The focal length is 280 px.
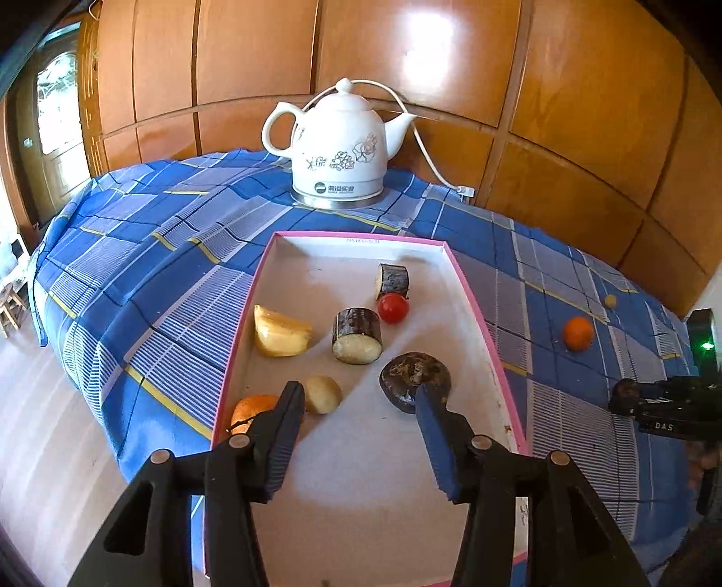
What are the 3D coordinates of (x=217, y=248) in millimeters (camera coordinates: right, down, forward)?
(-169, -80, 296)

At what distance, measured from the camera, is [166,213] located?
37.0 centimetres

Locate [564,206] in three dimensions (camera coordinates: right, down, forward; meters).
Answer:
(0.418, -0.221, 0.419)

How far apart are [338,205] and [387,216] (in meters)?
0.075

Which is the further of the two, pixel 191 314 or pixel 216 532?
pixel 191 314

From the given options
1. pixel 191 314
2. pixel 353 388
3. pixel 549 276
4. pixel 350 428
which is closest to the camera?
pixel 350 428

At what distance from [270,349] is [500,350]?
203 millimetres

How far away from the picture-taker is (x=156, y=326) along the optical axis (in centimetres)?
21.1

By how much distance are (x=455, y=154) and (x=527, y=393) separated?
17.79 inches

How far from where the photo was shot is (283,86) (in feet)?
1.439

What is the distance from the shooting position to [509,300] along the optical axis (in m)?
0.291

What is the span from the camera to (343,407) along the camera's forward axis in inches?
7.22

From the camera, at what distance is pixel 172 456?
6.4 cm

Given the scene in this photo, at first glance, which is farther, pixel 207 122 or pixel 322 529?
pixel 207 122

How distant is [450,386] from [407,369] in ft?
0.112

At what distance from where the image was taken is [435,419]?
0.090 m

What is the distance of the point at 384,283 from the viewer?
0.237 meters
